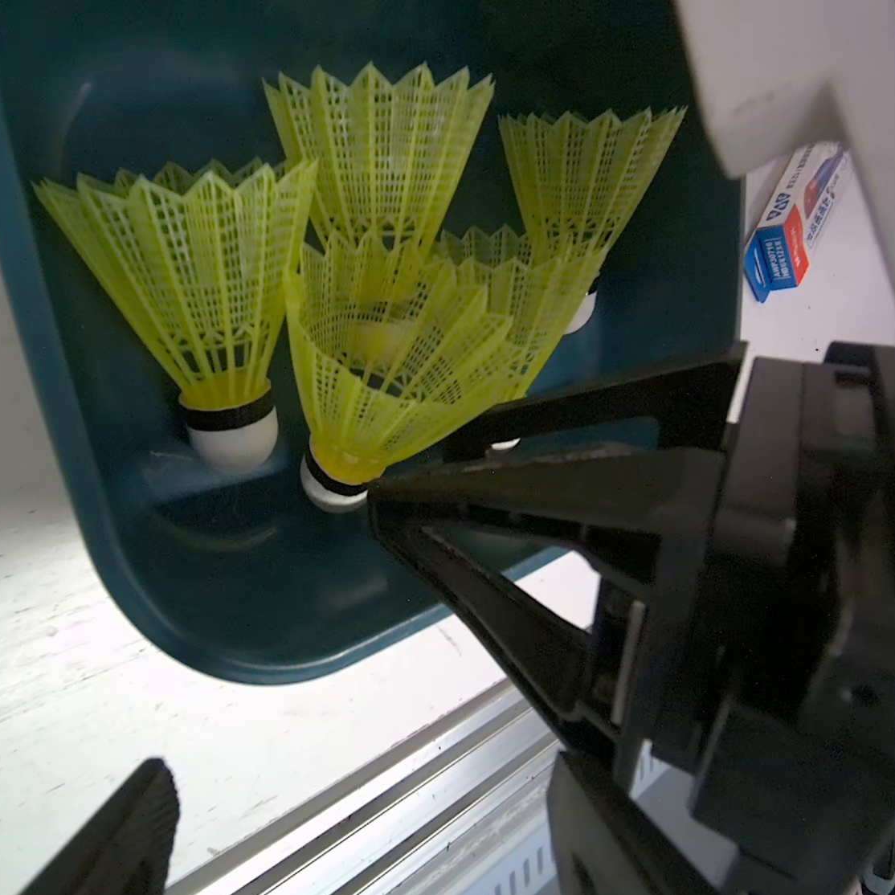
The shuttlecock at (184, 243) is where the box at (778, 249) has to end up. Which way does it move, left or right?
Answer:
Left.
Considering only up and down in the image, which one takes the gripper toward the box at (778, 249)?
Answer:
Up.
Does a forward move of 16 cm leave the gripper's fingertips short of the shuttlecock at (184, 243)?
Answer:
No.
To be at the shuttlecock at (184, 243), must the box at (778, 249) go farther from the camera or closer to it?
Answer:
Closer.
